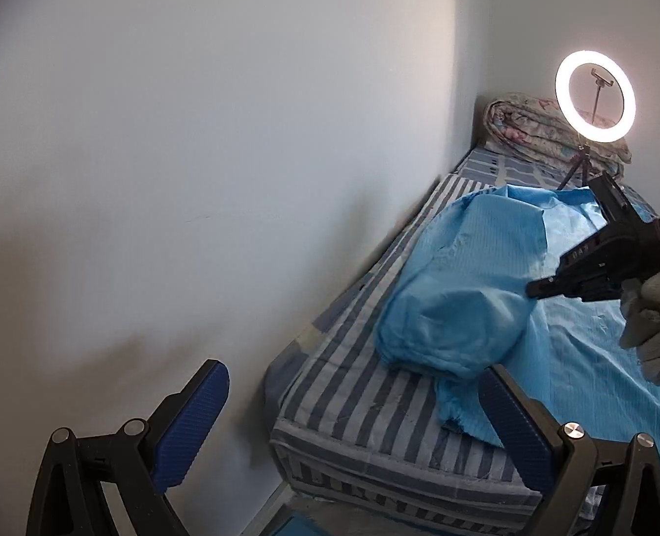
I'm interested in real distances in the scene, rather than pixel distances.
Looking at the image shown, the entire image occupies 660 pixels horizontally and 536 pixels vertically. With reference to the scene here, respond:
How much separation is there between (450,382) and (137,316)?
0.860ft

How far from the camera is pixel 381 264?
0.414 m

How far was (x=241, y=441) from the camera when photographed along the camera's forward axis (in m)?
0.279

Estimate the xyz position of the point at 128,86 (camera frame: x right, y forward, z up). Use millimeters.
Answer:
(-100, 104, 90)

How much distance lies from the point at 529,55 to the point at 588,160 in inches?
46.52

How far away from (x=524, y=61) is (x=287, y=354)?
197.6cm

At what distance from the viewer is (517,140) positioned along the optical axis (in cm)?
111.9

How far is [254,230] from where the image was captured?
22.9 cm

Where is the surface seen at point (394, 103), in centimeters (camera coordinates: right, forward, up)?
(9.1, 39.7, 24.5)

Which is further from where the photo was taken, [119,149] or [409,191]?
[409,191]

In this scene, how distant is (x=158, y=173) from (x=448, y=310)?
0.262 metres

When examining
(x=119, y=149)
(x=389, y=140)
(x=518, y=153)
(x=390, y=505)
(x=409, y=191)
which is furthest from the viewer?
(x=518, y=153)

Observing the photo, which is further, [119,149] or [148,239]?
[148,239]

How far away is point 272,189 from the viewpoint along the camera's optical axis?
0.234m

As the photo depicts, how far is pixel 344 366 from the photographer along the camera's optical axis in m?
0.290

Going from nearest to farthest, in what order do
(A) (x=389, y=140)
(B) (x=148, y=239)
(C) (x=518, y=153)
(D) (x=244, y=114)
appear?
1. (B) (x=148, y=239)
2. (D) (x=244, y=114)
3. (A) (x=389, y=140)
4. (C) (x=518, y=153)

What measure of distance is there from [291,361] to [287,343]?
23mm

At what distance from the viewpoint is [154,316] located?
0.164m

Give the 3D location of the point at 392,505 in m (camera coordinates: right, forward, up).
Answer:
(0.058, 0.228, -0.235)

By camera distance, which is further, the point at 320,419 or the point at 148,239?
the point at 320,419

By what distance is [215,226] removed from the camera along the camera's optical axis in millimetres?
192

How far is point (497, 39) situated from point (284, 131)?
1885mm

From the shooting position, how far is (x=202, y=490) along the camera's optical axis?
231 millimetres
